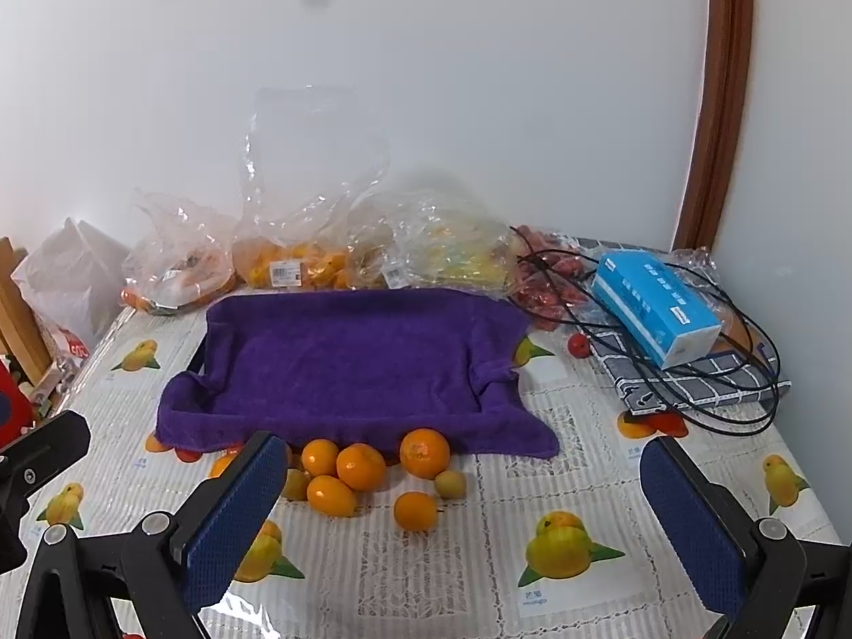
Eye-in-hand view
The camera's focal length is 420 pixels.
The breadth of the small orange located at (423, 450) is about 4.1 cm.
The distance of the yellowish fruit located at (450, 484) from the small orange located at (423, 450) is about 3.5 cm.
